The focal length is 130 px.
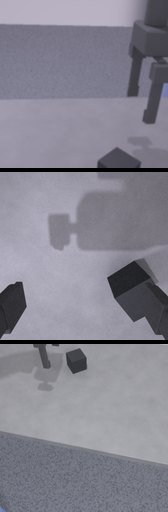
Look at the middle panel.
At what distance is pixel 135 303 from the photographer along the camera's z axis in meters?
0.190

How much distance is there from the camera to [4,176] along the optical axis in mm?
179

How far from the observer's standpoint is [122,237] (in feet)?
0.702

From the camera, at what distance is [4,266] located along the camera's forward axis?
0.229m

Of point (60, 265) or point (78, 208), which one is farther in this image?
point (60, 265)

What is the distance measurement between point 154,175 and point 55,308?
291mm

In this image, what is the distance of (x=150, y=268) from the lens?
0.236 meters

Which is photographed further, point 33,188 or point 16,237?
point 16,237

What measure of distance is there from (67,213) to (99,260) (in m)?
0.098

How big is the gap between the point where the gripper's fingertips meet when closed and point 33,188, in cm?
17.1

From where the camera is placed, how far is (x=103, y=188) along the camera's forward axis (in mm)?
187

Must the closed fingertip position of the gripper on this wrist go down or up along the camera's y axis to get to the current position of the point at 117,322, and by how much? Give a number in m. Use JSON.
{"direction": "down", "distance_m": 0.117}

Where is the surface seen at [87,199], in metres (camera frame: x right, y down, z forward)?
(0.005, -0.085, 0.192)

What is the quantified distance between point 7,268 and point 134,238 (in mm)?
231

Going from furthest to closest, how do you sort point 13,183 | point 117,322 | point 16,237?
point 117,322 > point 16,237 > point 13,183

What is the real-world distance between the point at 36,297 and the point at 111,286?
5.98 inches

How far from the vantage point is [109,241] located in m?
0.216

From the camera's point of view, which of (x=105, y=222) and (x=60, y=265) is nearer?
(x=105, y=222)

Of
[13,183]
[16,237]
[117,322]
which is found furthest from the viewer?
[117,322]

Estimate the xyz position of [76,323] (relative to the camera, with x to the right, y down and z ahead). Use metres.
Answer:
(-0.018, 0.151, 0.282)

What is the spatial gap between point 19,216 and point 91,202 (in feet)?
0.382

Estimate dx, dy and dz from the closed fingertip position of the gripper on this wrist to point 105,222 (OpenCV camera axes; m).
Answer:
(0.035, -0.087, 0.097)

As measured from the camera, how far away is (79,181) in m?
0.183

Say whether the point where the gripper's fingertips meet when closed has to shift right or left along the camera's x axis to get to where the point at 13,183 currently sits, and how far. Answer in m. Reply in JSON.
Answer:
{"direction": "left", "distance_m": 0.101}

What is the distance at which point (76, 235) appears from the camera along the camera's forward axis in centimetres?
21.1

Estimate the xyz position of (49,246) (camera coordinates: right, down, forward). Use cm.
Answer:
(-6.0, -1.7, 21.7)
